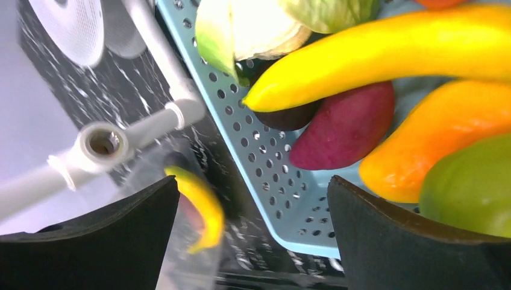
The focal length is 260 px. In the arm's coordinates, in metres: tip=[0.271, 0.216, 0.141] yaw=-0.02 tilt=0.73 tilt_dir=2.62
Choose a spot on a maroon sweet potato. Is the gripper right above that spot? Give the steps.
Maroon sweet potato: pixel (346, 129)
Where the gripper would land: (314, 130)
Offset right in the image ≈ 0.024 m
Offset up in the image ≈ 0.008 m
Image right, in the arm's axes = (cos(yaw), sin(yaw)) = (cos(-0.02), sin(-0.02)) = (1.000, -0.020)
Image up, in the arm's axes = (-sin(yaw), cos(yaw)) = (0.020, 1.000)
Move = offset right * image right + offset up * image up = 0.024 * (1.000, -0.020) + 0.008 * (0.020, 1.000) = (0.024, 0.008) m
Goal = tip + move = (0.271, 0.216) + (0.024, 0.008) = (0.295, 0.224) m
Distance to move = sqrt(0.024^2 + 0.008^2) = 0.025 m
Lined up (within 0.02 m)? 0.025 >= 0.02, so no
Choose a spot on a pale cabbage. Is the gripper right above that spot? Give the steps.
Pale cabbage: pixel (253, 27)
Where the gripper would land: (314, 130)
Offset right in the image ≈ -0.033 m
Offset up in the image ≈ 0.073 m
Image right, in the arm's axes = (cos(yaw), sin(yaw)) = (cos(-0.02), sin(-0.02)) = (1.000, -0.020)
Image up, in the arm's axes = (-sin(yaw), cos(yaw)) = (0.020, 1.000)
Move = offset right * image right + offset up * image up = -0.033 * (1.000, -0.020) + 0.073 * (0.020, 1.000) = (-0.032, 0.074) m
Goal = tip + move = (0.271, 0.216) + (-0.032, 0.074) = (0.239, 0.290) m
Distance to move = sqrt((-0.032)^2 + 0.074^2) = 0.081 m
Lined up (within 0.02 m)? 0.081 >= 0.02, so no
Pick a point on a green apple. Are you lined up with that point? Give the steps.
Green apple: pixel (470, 188)
Where the gripper would land: (314, 130)
Offset right in the image ≈ 0.094 m
Offset up in the image ≈ 0.024 m (measured parallel to the ground, though from here the point appears below the landing spot)
Image right, in the arm's axes = (cos(yaw), sin(yaw)) = (cos(-0.02), sin(-0.02)) = (1.000, -0.020)
Image up, in the arm's axes = (-sin(yaw), cos(yaw)) = (0.020, 1.000)
Move = offset right * image right + offset up * image up = 0.094 * (1.000, -0.020) + 0.024 * (0.020, 1.000) = (0.094, 0.022) m
Goal = tip + move = (0.271, 0.216) + (0.094, 0.022) = (0.365, 0.238) m
Distance to move = sqrt(0.094^2 + 0.022^2) = 0.097 m
Lined up (within 0.02 m)? 0.097 >= 0.02, so no
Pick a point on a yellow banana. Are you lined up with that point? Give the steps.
Yellow banana: pixel (373, 51)
Where the gripper would land: (314, 130)
Offset right in the image ≈ 0.035 m
Offset up in the image ≈ 0.066 m
Image right, in the arm's axes = (cos(yaw), sin(yaw)) = (cos(-0.02), sin(-0.02)) = (1.000, -0.020)
Image up, in the arm's axes = (-sin(yaw), cos(yaw)) = (0.020, 1.000)
Move = offset right * image right + offset up * image up = 0.035 * (1.000, -0.020) + 0.066 * (0.020, 1.000) = (0.036, 0.065) m
Goal = tip + move = (0.271, 0.216) + (0.036, 0.065) = (0.307, 0.281) m
Distance to move = sqrt(0.036^2 + 0.065^2) = 0.074 m
Lined up (within 0.02 m)? 0.074 >= 0.02, so no
